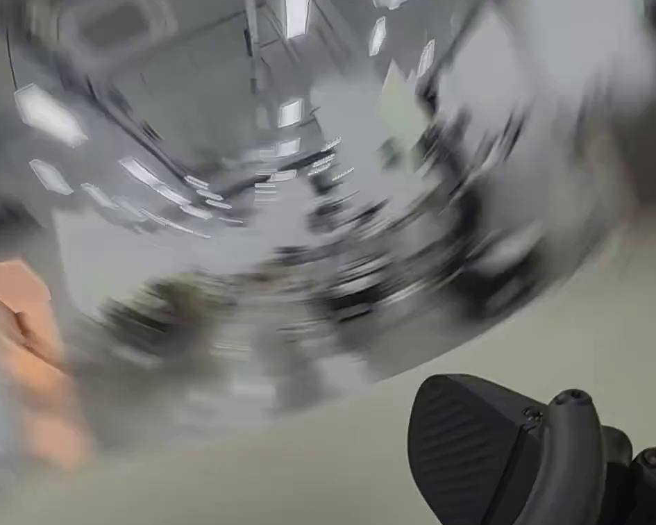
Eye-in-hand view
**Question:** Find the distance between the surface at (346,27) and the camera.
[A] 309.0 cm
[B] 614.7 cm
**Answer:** B

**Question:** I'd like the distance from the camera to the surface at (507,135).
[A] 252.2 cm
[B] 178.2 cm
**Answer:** A

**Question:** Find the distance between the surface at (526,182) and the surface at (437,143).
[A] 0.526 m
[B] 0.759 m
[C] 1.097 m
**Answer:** C

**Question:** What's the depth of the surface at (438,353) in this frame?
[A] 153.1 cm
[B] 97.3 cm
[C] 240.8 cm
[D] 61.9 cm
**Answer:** C

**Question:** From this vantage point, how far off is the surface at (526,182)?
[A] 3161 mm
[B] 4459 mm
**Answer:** A

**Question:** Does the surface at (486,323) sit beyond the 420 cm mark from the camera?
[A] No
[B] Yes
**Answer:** A

